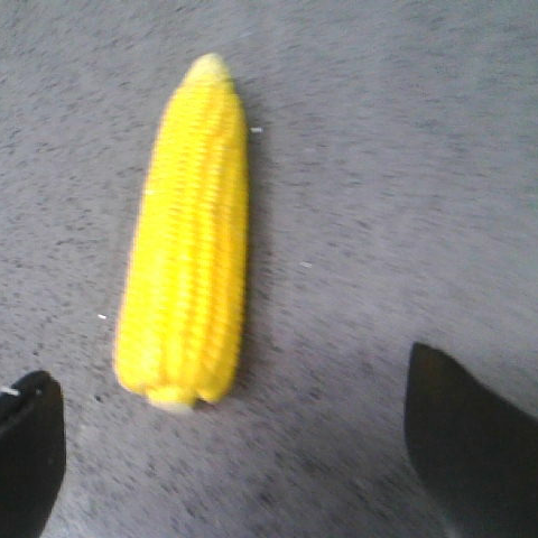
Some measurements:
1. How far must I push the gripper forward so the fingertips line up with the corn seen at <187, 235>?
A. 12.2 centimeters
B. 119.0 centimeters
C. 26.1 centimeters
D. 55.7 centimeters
A
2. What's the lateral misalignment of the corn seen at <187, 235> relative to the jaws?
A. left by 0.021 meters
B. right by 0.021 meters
A
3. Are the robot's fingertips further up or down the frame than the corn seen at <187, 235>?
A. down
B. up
A
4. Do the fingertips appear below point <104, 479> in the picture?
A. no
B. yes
A
